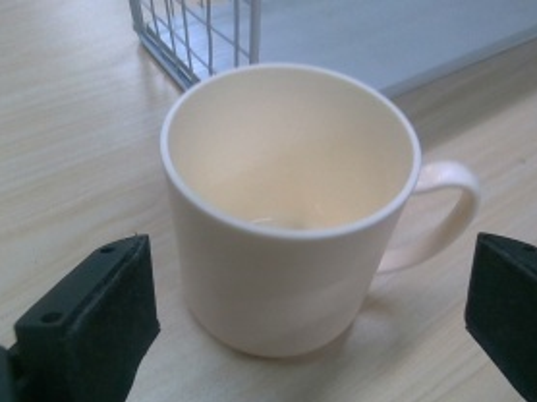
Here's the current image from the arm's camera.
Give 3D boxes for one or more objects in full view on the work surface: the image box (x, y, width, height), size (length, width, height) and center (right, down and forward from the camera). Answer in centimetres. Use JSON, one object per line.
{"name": "white mug", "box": [160, 64, 319, 294], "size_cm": [9.8, 8.0, 9.2], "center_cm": [1.2, 1.5, 16.4]}

